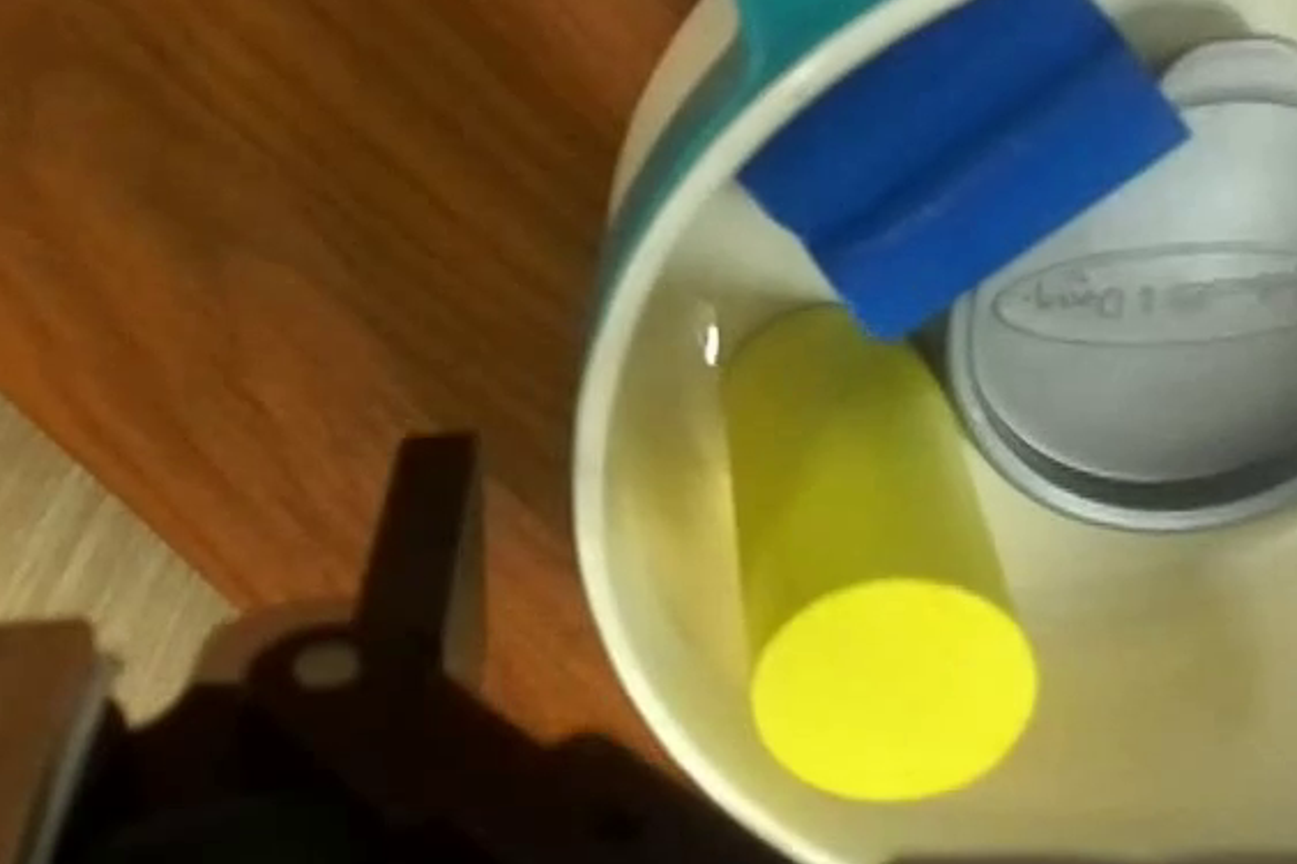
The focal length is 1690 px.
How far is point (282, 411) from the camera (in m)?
0.237
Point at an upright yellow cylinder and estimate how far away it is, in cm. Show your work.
Location: (867, 517)
Endpoints: (737, 566), (994, 543)
Size in the image = sqrt((994 - 737)^2 + (566 - 543)^2) = 258 px
True size: about 2.8 cm
Depth = focal length * true size / size in the image = 1690 * 2.8 / 258 = 18.3 cm
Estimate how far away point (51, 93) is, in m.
0.215
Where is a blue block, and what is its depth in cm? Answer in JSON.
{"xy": [971, 148], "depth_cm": 17.0}
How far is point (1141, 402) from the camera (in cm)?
22.0
